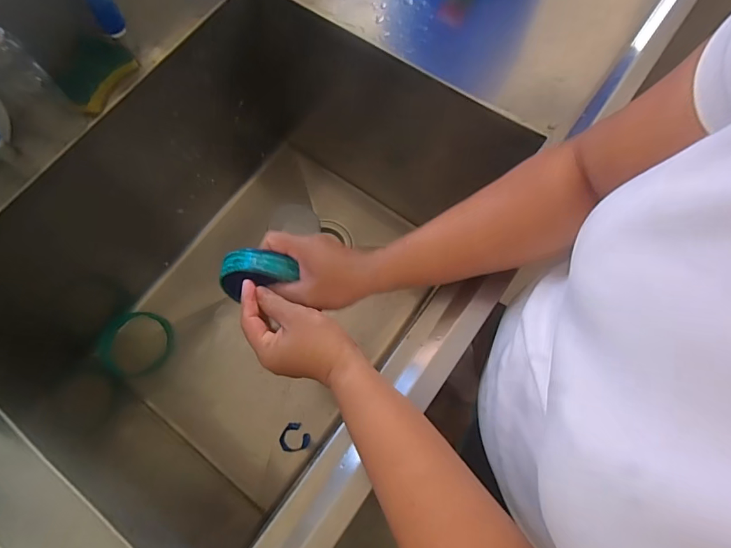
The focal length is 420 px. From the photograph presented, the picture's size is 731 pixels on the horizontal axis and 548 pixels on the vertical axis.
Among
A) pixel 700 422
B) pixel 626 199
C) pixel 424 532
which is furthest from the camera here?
pixel 424 532

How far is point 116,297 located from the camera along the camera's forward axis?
2.757ft

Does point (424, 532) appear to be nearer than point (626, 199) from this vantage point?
No

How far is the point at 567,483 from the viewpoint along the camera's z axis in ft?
0.70

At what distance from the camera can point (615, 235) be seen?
9.49 inches

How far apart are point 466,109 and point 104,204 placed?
0.77 metres

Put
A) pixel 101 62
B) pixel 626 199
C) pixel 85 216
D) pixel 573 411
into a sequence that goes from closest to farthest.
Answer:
pixel 573 411 → pixel 626 199 → pixel 101 62 → pixel 85 216

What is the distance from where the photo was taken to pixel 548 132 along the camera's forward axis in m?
0.53

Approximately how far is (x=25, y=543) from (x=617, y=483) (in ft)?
1.54

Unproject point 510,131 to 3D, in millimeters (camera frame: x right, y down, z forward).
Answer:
(175, -175, 544)

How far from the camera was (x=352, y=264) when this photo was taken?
0.42 meters

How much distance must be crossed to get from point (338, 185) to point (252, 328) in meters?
0.59

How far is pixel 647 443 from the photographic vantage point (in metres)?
0.18

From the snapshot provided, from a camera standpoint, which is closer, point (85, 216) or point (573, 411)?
point (573, 411)

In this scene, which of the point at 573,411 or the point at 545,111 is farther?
the point at 545,111

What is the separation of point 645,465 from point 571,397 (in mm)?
53

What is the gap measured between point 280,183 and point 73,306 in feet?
1.60

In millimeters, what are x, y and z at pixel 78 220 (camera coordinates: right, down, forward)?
(-608, -114, 838)

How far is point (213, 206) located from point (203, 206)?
0.02 meters

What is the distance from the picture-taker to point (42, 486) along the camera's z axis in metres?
0.37

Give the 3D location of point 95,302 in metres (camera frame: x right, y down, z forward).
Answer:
(-0.553, 0.058, 0.814)

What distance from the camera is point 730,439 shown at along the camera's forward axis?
164mm

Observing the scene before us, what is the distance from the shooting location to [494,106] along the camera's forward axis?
536 mm
